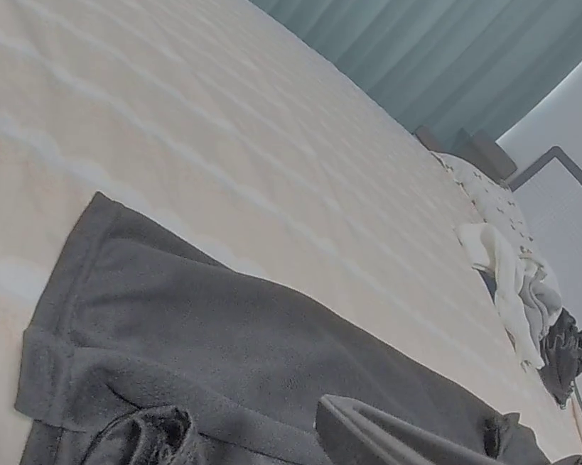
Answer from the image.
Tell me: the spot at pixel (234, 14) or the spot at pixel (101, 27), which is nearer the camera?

the spot at pixel (101, 27)

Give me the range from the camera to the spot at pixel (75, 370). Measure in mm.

109 mm

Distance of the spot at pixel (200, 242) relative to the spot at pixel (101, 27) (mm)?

242 mm

